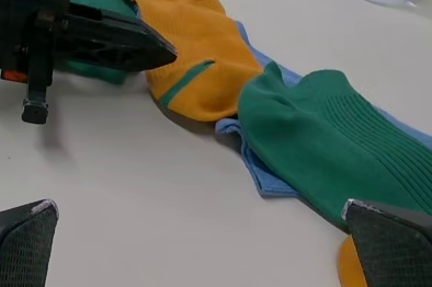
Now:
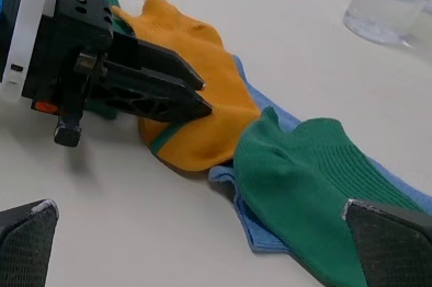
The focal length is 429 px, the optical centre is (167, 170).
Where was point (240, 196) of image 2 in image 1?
[247, 144]
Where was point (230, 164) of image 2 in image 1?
[236, 115]
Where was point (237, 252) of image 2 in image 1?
[246, 197]
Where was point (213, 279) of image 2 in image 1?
[223, 222]
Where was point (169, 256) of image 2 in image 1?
[180, 203]
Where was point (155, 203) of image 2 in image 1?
[164, 156]
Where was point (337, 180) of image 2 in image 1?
[341, 125]
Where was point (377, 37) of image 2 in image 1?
out of view
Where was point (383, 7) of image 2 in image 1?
out of view
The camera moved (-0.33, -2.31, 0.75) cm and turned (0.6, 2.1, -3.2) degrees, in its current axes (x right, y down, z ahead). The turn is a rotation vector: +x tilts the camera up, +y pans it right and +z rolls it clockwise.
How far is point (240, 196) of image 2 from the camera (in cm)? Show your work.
In image 1: (247, 144)
Lens distortion: small
Without the rotation = (247, 144) rotated by (-0.6, -2.1, 3.2) degrees = (232, 153)
Disparity in y = 153 - 196 = -43 px
Pixels from centre = 153 - 170 = -17 px
Depth = (focal length * move down - pixels from centre * move ahead) / disparity = (429 * (-2.31) - (-17) * 0.75) / (-43) = (-990.99 - (-12.75)) / (-43) = -978.24 / (-43) = 22.7 cm
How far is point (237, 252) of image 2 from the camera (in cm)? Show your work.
In image 1: (246, 197)
Lens distortion: small
Without the rotation = (246, 197) rotated by (-0.6, -2.1, 3.2) degrees = (228, 205)
Disparity in y = 205 - 252 = -47 px
Pixels from centre = 205 - 170 = 35 px
Depth = (focal length * move down - pixels from centre * move ahead) / disparity = (429 * (-2.31) - 35 * 0.75) / (-47) = (-990.99 - 26.25) / (-47) = -1017.24 / (-47) = 21.6 cm
